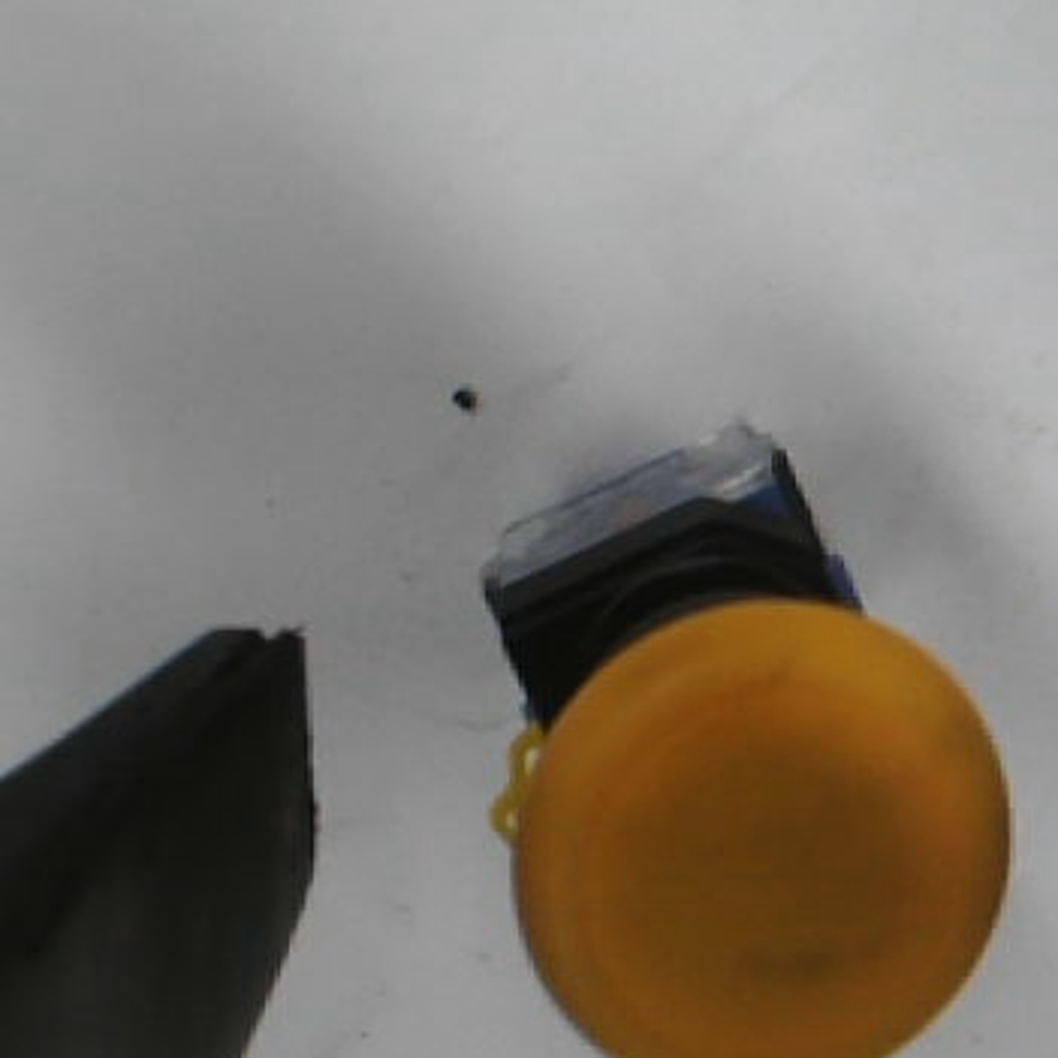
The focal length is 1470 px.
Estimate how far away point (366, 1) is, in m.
0.169
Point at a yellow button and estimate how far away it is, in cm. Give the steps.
Position in the image: (767, 830)
Opposite edges: (516, 847), (1008, 847)
Span in pixels = 1008 - 516 = 492 px
Actual span ≈ 3.8 cm
Distance from the camera = focal length × actual span / span in pixels = 1470 × 3.8 / 492 = 11.4 cm
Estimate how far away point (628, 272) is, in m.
0.179
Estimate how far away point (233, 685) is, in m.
0.103
